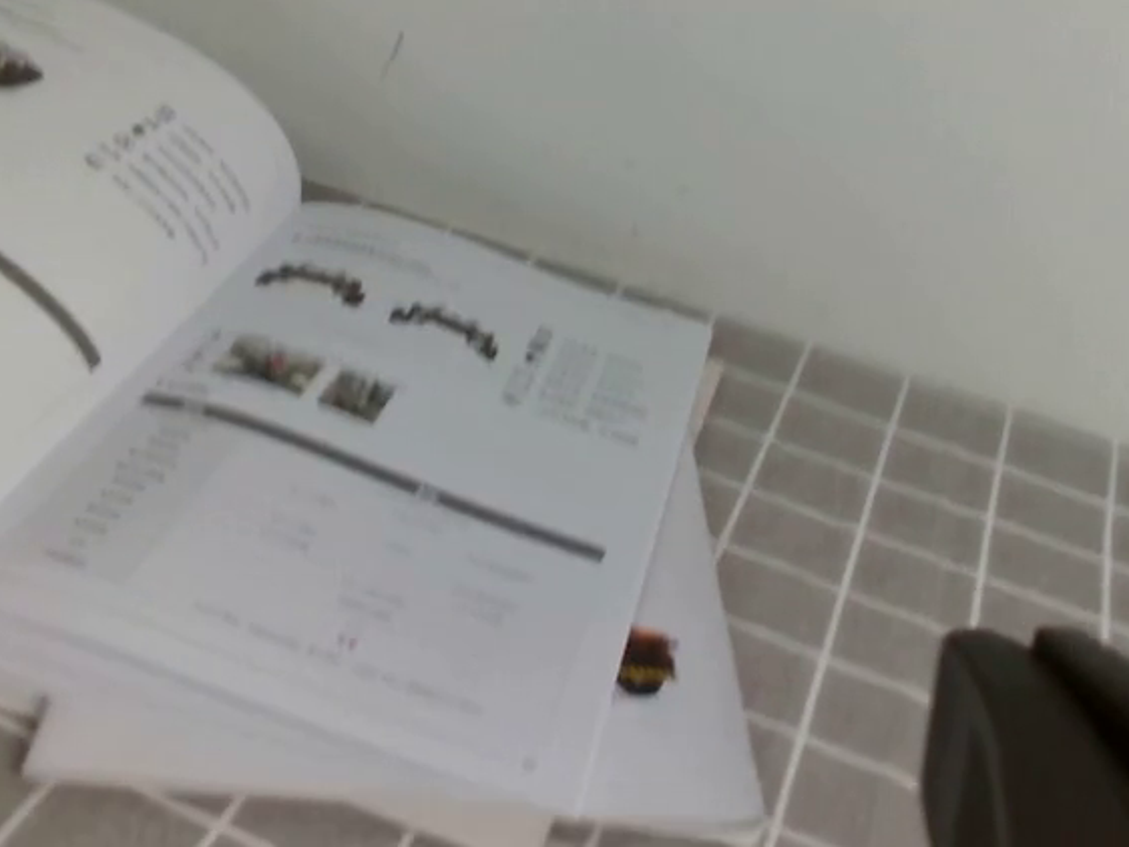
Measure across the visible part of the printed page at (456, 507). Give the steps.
True size ≈ 19.5 cm
Endpoints: (144, 396), (644, 574)
Size in pixels = √((644 - 144)² + (574 - 396)²) = 531 px
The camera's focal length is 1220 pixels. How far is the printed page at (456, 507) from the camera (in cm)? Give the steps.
Depth = focal length · true size / size in pixels = 1220 · 19.5 / 531 = 44.8 cm
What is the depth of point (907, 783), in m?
0.394
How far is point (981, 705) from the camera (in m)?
0.099
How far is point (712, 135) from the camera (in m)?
0.541
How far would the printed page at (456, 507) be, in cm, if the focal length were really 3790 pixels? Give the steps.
Depth = focal length · true size / size in pixels = 3790 · 19.5 / 531 = 139.2 cm
